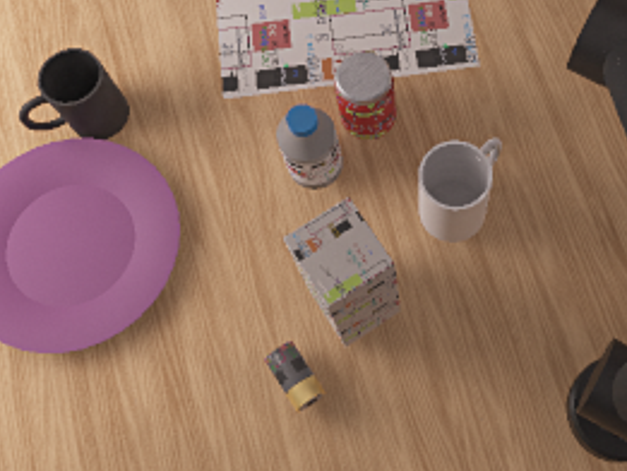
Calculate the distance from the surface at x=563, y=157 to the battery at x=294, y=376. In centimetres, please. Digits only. 37.5
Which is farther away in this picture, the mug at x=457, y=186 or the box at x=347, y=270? mug
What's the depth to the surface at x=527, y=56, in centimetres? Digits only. 102.6
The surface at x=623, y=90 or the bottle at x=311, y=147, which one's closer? surface at x=623, y=90
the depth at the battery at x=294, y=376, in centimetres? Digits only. 91.7
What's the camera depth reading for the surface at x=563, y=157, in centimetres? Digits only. 98.4
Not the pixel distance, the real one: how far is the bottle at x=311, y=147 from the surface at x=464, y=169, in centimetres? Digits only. 16.5
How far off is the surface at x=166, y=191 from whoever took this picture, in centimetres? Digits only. 101.0
